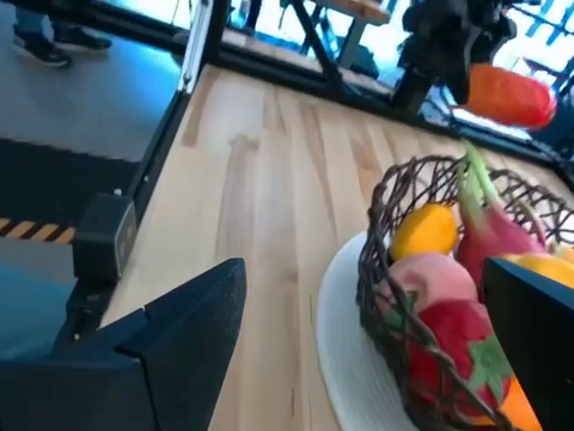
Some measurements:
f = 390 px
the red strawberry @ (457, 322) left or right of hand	Right
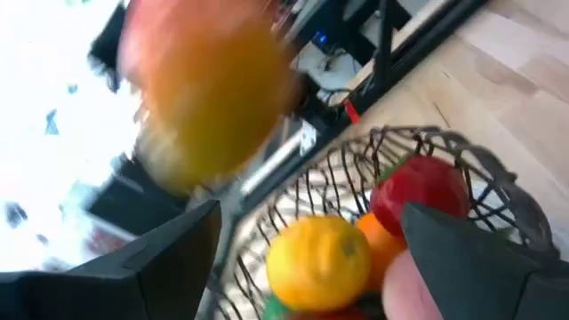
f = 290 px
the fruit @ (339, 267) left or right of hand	Right
